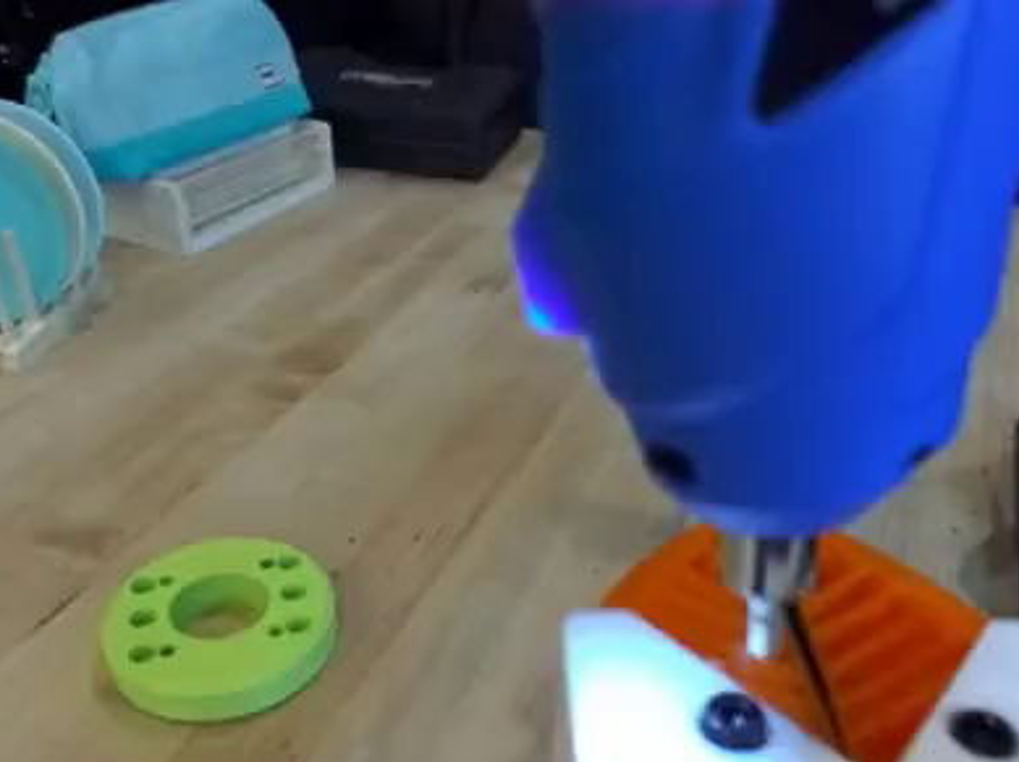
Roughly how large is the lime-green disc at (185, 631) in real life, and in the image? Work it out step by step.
Physical span ≈ 8.9 cm
Edges: (103, 631), (336, 631)
Span in pixels = 336 − 103 = 233 px
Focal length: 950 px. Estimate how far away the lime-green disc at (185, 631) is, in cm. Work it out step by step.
Distance from the camera = focal length × physical span / span in pixels = 950 × 8.9 / 233 = 36.3 cm
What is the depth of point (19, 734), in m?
0.35
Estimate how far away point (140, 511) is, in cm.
46.0
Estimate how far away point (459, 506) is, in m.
0.47
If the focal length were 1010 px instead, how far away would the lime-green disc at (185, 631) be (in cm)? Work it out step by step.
Distance from the camera = focal length × physical span / span in pixels = 1010 × 8.9 / 233 = 38.6 cm
